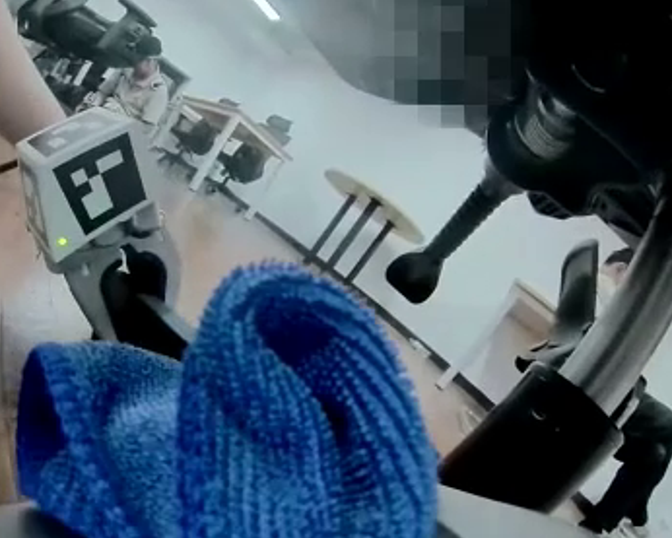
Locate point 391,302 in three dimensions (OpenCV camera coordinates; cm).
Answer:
(47.9, 27.6, 253.0)

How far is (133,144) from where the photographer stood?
14.6 centimetres

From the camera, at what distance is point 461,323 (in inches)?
93.44

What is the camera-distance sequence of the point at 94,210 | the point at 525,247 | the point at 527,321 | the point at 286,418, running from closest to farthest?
the point at 286,418, the point at 94,210, the point at 527,321, the point at 525,247

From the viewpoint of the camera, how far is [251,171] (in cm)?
306.4

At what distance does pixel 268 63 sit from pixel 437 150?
2598 mm

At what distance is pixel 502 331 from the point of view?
2.101 meters

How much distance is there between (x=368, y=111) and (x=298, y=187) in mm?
1114

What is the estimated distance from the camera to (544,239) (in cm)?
235.5

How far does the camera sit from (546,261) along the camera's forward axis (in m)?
2.320

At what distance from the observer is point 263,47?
3.628m

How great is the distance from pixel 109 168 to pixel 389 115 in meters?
3.294

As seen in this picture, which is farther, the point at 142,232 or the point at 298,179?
the point at 298,179

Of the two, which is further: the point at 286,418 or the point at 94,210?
the point at 94,210

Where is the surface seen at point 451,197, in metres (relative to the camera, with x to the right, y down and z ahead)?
(1.038, -0.651, 2.629)

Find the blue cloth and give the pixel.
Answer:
[243,451]

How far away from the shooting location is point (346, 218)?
8.742 feet

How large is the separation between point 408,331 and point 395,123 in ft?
6.726
